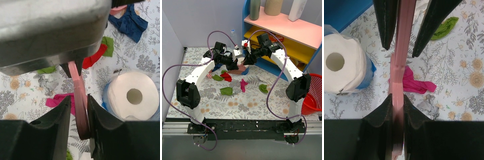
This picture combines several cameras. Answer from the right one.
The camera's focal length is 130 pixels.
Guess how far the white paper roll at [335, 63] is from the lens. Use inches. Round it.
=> 9 in
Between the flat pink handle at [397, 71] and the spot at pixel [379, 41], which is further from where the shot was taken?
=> The spot at pixel [379, 41]
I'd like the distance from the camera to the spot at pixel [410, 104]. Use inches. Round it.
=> 4 in
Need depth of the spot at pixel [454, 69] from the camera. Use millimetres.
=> 352 mm
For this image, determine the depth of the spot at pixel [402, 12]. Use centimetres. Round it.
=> 8 cm
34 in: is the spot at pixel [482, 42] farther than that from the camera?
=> No
